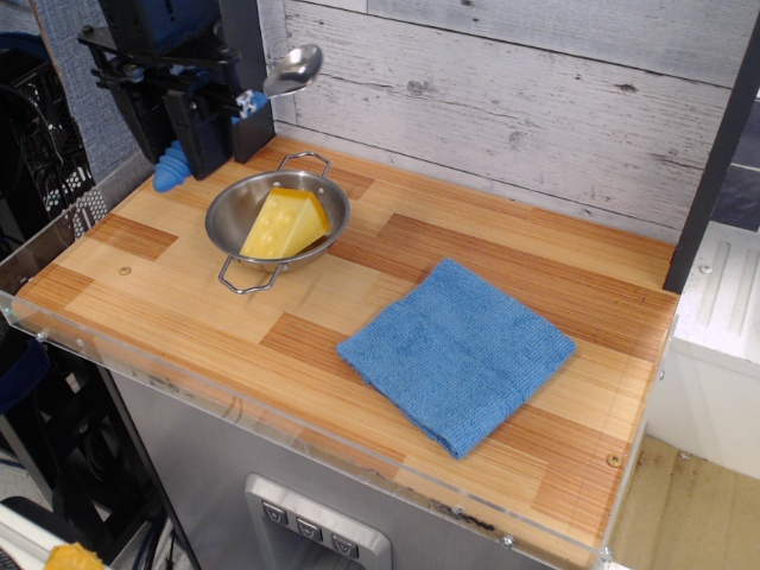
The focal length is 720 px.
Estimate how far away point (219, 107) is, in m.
0.332
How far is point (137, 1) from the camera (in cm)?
30.8
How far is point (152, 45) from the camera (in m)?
0.321
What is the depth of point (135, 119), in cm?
35.8
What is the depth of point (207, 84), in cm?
33.5
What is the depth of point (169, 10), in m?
0.322
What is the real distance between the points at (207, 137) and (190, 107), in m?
0.028
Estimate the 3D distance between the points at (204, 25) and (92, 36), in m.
0.059
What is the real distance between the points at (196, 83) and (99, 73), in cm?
7.1
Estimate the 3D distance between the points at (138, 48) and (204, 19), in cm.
3.5
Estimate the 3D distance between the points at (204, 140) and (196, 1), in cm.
6.3
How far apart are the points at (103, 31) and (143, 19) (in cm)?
5.6
